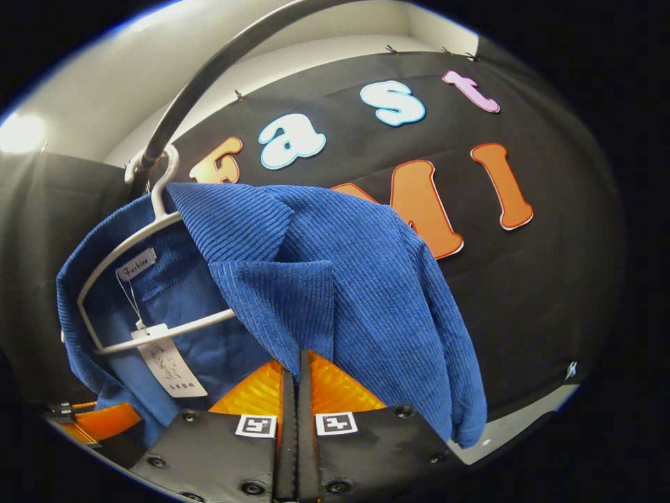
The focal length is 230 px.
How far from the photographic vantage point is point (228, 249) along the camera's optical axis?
0.123m

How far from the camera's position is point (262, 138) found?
0.688 metres

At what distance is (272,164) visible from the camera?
2.228 ft

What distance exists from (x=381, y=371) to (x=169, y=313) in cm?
18.4

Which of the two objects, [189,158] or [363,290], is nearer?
[363,290]

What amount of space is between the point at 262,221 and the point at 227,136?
832mm

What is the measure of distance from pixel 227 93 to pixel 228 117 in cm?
25.4

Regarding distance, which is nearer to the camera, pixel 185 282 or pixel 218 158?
pixel 185 282

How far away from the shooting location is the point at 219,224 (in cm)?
12.7

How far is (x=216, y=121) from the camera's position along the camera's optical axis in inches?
28.15

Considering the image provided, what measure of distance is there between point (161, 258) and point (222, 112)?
97.1 centimetres

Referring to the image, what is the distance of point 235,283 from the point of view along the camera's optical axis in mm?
114

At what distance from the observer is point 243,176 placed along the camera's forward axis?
2.272 ft

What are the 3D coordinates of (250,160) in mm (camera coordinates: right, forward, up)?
(-285, 691, 371)

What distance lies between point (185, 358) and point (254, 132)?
0.852 metres

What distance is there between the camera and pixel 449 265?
0.607m

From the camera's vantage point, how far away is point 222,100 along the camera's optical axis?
0.747 meters

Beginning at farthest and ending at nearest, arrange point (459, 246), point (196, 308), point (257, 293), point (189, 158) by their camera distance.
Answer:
point (189, 158) → point (459, 246) → point (196, 308) → point (257, 293)

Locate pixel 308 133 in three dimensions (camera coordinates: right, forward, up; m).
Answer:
(-0.074, 0.685, 0.470)

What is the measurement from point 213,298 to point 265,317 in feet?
0.239

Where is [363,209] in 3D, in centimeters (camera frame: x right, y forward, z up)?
(2.5, 18.7, 4.0)

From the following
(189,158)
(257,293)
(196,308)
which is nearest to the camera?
(257,293)

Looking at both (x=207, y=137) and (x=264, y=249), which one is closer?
(x=264, y=249)
